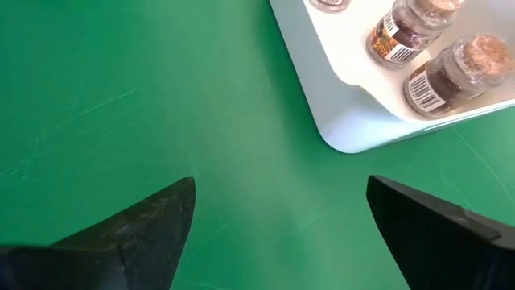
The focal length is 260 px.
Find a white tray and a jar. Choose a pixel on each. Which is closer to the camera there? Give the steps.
White tray: at (365, 118), depth ~ 13.8 cm
Jar: at (467, 69), depth ~ 16.1 cm
Comparison: 13.8 < 16.1
Closer to the camera: white tray
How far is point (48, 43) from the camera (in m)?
0.20
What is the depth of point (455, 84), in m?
0.17
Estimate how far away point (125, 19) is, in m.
0.21
